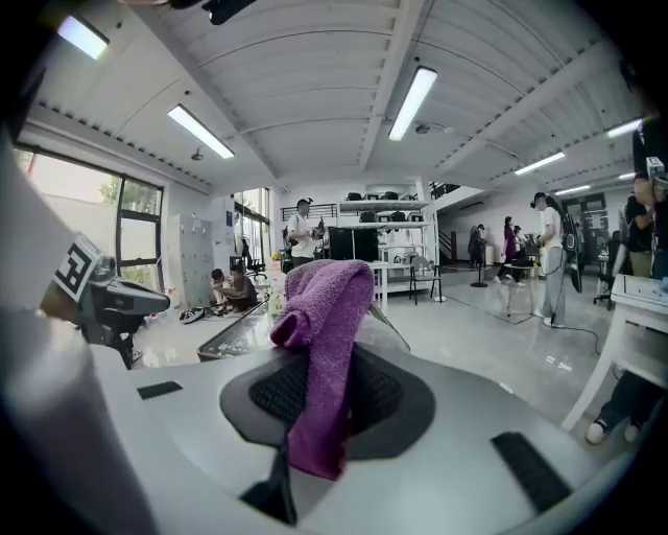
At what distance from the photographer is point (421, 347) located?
1.323 meters

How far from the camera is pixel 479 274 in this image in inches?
118.85

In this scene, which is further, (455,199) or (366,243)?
(455,199)

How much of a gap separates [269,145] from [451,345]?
150.65 inches

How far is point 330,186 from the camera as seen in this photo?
547.2 centimetres

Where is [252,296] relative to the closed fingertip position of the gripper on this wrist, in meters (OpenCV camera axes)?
(-1.354, 0.448, 2.325)

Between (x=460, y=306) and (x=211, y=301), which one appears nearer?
(x=460, y=306)

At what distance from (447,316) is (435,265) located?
97.6cm

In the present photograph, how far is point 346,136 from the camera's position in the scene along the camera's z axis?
2.225m

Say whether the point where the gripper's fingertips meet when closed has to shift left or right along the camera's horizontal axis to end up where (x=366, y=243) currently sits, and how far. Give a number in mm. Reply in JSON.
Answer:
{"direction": "right", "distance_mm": 466}

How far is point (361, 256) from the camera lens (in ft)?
7.078

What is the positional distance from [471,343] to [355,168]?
3675mm

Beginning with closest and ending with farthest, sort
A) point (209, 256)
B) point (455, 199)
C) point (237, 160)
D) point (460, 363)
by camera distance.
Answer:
point (460, 363) < point (237, 160) < point (209, 256) < point (455, 199)

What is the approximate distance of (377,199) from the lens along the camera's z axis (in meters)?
2.871

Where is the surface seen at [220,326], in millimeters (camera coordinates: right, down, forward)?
(-1641, 877, 1923)

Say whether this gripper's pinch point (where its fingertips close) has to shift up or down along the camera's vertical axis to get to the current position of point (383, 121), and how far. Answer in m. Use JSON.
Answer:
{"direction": "up", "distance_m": 2.242}

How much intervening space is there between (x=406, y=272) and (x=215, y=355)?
12.277ft

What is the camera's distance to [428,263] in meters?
2.520

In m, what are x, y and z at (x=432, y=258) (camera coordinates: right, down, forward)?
(2.154, -0.164, 3.116)

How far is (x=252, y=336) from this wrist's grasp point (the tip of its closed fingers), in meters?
0.499

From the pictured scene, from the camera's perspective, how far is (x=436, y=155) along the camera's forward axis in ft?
8.332

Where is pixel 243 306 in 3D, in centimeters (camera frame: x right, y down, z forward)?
(-152.6, 68.7, 241.9)

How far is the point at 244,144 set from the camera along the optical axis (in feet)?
6.279

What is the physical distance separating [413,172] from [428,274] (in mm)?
2373

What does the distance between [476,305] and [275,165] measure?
15.178 feet

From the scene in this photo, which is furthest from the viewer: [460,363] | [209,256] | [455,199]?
[455,199]
